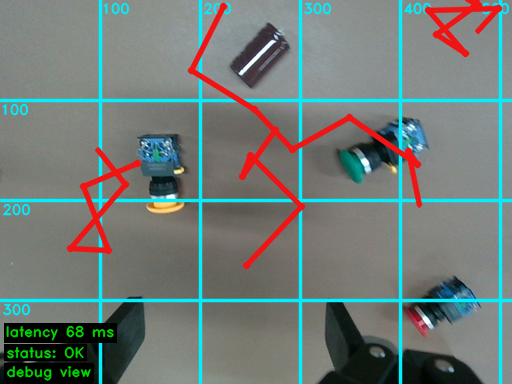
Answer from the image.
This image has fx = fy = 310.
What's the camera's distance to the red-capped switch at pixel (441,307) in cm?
37.1

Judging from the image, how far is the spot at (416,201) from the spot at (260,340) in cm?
27.0

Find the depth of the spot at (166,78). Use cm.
30.5

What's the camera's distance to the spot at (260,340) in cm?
42.1

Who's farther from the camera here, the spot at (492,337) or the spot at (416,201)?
spot at (492,337)

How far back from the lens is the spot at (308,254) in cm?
37.4

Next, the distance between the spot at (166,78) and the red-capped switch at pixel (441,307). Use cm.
40.7

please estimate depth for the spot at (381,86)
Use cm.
30.7

